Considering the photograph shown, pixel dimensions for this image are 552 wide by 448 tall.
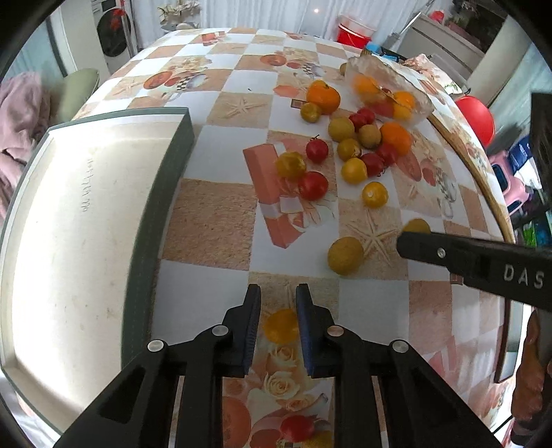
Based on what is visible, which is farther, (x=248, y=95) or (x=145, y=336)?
(x=248, y=95)

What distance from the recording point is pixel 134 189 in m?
0.142

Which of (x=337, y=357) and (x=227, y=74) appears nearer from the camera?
(x=337, y=357)

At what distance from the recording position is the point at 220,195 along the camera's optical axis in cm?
15.6

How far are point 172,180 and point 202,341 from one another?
4.71 inches

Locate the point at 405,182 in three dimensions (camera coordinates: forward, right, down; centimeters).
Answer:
(18.7, 13.2, -5.5)

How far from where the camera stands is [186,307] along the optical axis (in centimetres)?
12.5

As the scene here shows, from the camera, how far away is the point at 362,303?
0.140m

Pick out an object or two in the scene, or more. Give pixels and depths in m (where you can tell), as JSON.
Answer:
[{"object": "small round yellow-orange tomato", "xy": [280, 325], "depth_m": 0.122}, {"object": "white rectangular tray", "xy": [69, 220]}]

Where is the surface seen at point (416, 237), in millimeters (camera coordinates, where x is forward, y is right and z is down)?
(117, 89, 2)

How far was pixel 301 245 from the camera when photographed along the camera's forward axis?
0.150 m

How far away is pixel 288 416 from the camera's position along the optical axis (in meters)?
0.106

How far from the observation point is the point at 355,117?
190mm

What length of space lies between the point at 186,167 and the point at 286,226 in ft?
0.319

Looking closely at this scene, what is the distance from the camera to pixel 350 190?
17.3 cm

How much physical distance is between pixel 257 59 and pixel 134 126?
0.221 m

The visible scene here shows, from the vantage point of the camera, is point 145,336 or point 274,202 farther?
point 274,202

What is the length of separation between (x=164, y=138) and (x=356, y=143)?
17.6 cm
